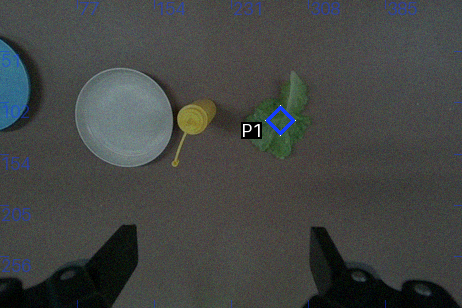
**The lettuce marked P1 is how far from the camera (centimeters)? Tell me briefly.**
The camera is 57.4cm from the lettuce marked P1.

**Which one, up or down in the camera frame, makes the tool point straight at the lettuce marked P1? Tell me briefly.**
Nudge it up.

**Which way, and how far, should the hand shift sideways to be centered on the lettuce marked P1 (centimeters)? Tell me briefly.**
Should be 8.1cm to the right.

